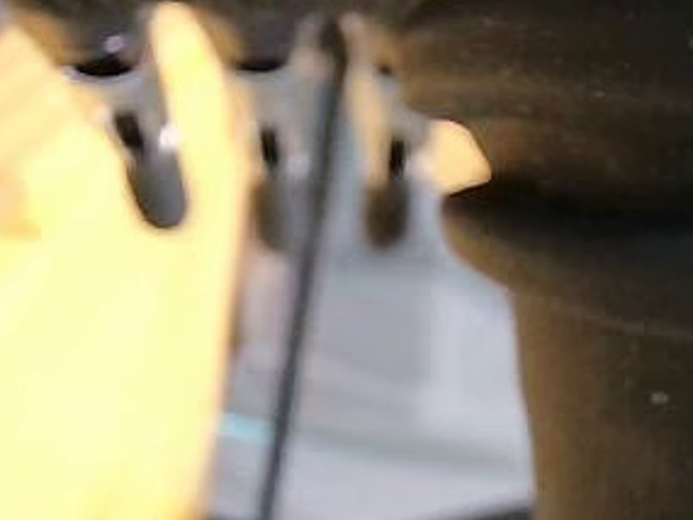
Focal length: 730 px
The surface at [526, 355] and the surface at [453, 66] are 30 mm apart.
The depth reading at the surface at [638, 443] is 68 mm.
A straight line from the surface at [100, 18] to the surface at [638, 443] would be 84 mm long.
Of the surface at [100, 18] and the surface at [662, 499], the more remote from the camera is the surface at [100, 18].
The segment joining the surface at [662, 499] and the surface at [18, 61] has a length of 242 mm.
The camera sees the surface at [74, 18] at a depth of 101 mm.
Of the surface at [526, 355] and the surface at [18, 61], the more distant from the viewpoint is the surface at [18, 61].
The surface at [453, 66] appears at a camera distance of 73 mm.
